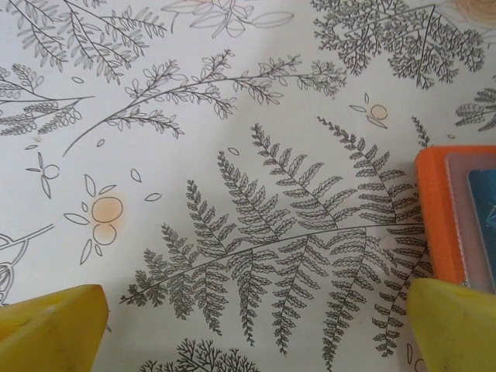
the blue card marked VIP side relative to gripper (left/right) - Right.
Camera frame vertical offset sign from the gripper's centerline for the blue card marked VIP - Up.
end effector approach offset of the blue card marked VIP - 1.0in.
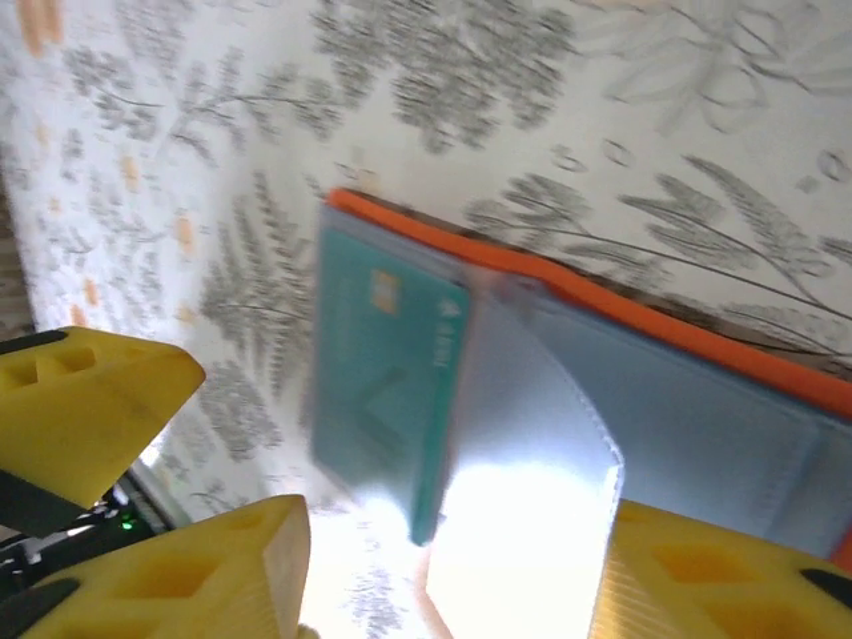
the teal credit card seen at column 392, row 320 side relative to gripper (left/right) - Left.
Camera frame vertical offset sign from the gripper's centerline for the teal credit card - Up.
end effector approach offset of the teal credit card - 2.2in.
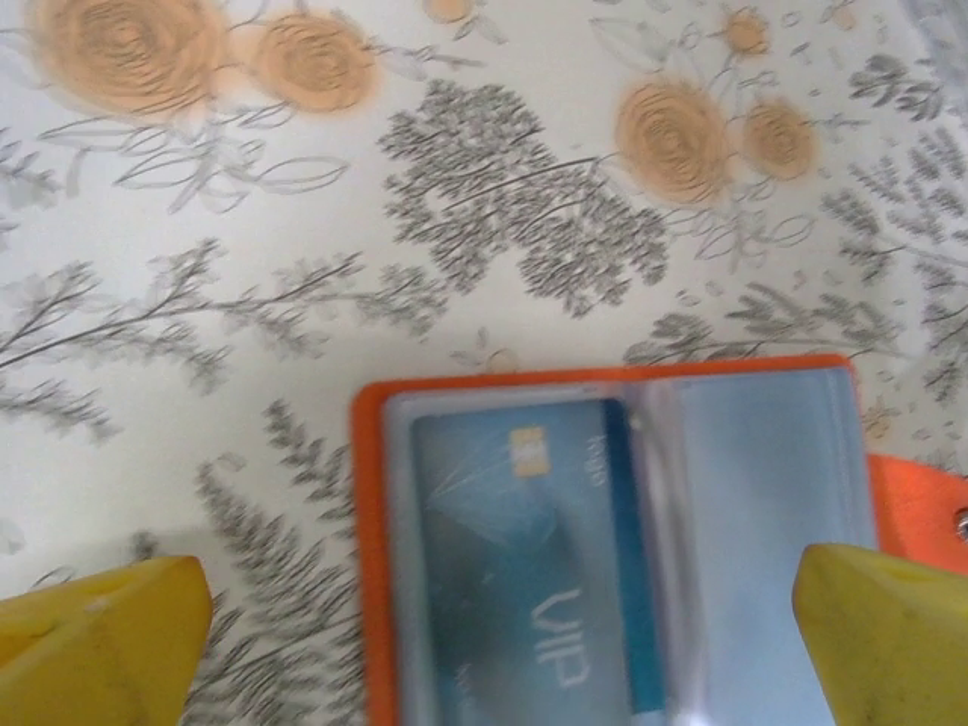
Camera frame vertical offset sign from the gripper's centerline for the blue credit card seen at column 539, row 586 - Down.
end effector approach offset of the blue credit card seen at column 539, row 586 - 1.2in.
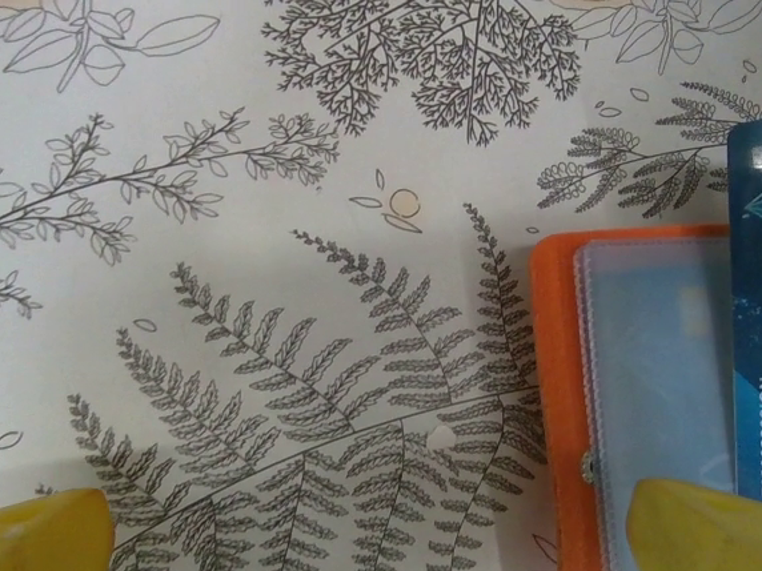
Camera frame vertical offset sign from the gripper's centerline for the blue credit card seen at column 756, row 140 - Up.
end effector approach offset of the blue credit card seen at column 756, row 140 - 1.7in.
